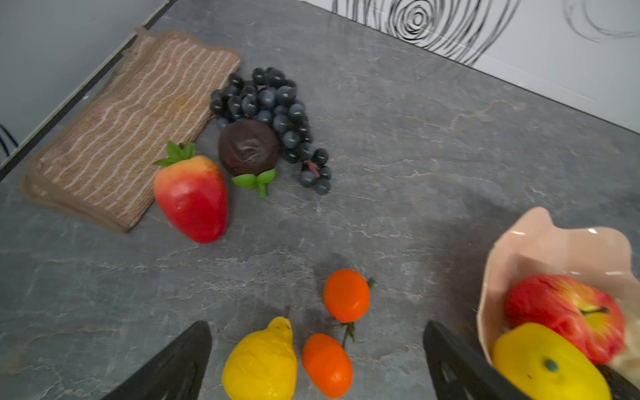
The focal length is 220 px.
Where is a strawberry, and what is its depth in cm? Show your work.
Location: (192, 197)
Edge pixels: (190, 142), (190, 239)
Size in pixels = 239 - 142 = 97 px
True size: about 8.7 cm
Depth = focal length * true size / size in pixels = 220 * 8.7 / 97 = 19.7 cm
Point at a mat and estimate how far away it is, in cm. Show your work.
Location: (120, 120)
Edge pixels: (69, 212), (191, 37)
Size in pixels = sqrt((191 - 69)^2 + (212 - 37)^2) = 213 px
True size: about 24.5 cm
Depth = focal length * true size / size in pixels = 220 * 24.5 / 213 = 25.3 cm
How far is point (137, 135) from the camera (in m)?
0.243
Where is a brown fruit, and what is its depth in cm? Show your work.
Location: (249, 147)
Edge pixels: (217, 147), (280, 146)
Size in pixels = sqrt((280 - 217)^2 + (147 - 146)^2) = 63 px
True size: about 6.0 cm
Depth = focal length * true size / size in pixels = 220 * 6.0 / 63 = 21.0 cm
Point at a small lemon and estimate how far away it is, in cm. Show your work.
Location: (260, 360)
Edge pixels: (228, 358), (296, 358)
Size in pixels = 296 - 228 = 68 px
True size: about 4.8 cm
Depth = focal length * true size / size in pixels = 220 * 4.8 / 68 = 15.5 cm
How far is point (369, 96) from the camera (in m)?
0.345
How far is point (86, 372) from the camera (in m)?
0.171
